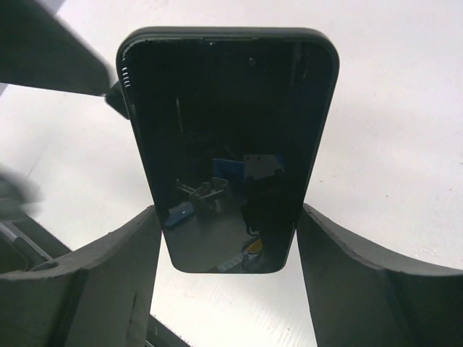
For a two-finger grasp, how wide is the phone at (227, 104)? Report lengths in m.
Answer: 0.069
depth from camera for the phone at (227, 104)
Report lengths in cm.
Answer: 9.7
